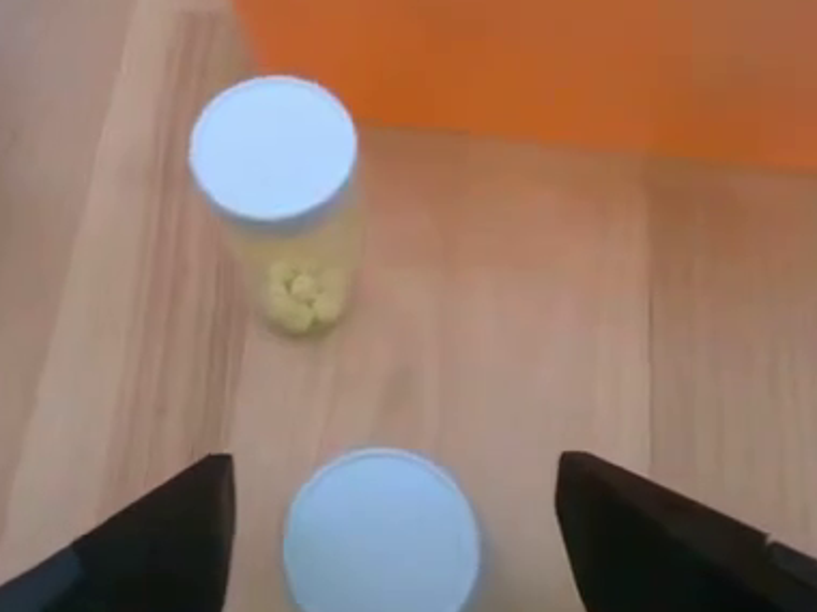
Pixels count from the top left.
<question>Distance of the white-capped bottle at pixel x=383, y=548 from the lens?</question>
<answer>9.0 cm</answer>
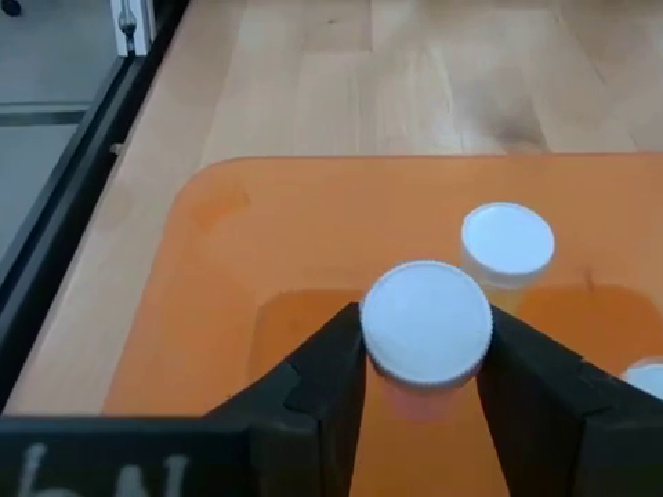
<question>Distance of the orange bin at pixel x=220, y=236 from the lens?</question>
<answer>15.3 cm</answer>
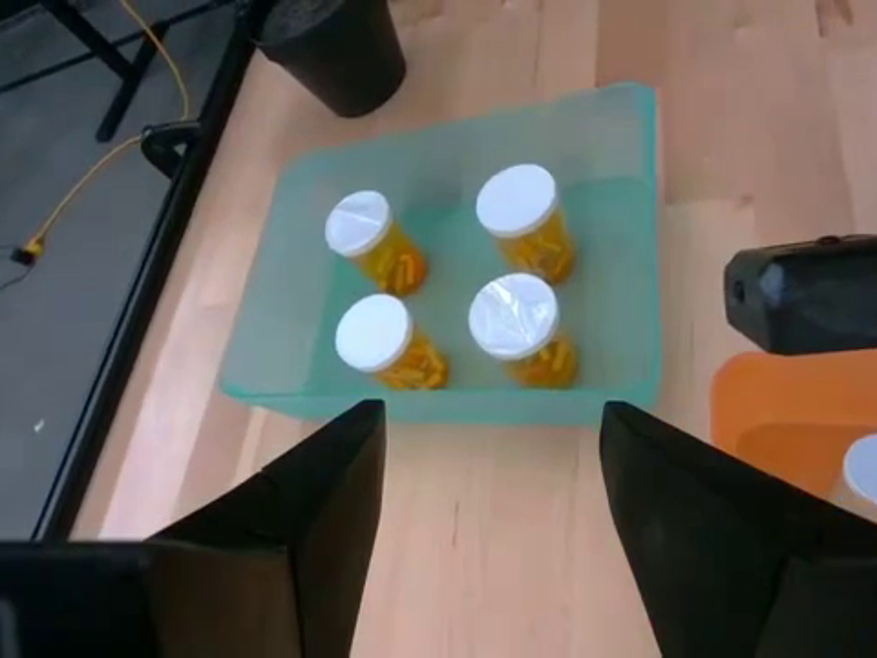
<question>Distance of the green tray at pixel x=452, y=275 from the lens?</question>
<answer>40.2 cm</answer>
